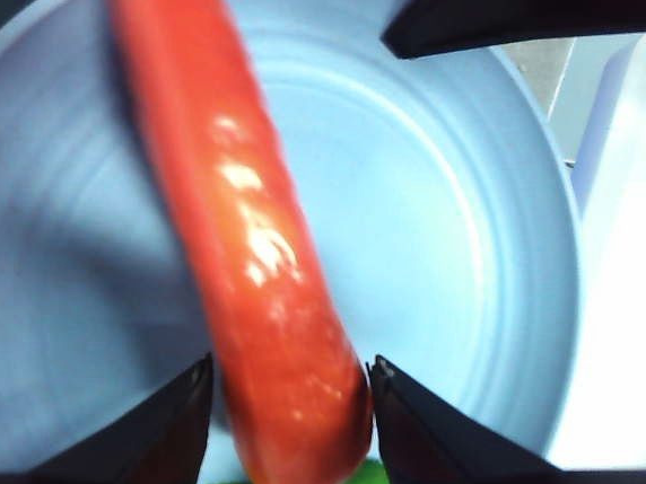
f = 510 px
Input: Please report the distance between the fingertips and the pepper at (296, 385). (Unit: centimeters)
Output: 1.3
